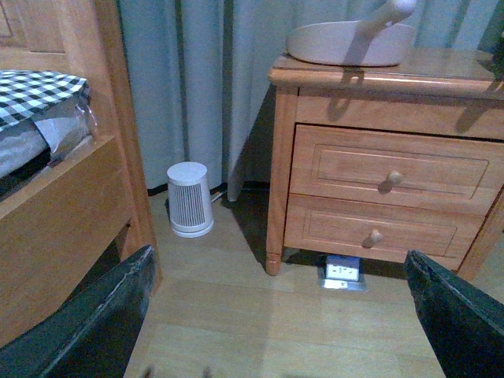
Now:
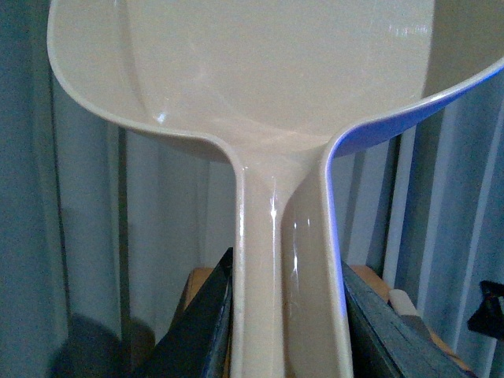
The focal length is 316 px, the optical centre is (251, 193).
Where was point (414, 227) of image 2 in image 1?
out of view
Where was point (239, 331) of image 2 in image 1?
moved
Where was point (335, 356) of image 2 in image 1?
moved
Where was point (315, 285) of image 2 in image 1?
moved
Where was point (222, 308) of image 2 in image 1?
on the gripper
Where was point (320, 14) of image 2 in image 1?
out of view
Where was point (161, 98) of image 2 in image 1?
out of view
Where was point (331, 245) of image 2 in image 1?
moved
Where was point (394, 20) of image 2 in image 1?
out of view
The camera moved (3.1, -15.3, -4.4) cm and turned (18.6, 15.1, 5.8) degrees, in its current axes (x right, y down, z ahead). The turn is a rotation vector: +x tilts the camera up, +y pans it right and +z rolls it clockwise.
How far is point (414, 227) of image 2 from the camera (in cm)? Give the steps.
Same point in image 1: out of view, so can't triangulate
Depth by eye ≈ 76.4 cm
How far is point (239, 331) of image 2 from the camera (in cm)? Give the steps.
Same point in image 1: it moved, so can't triangulate
Depth by eye ≈ 7.4 cm
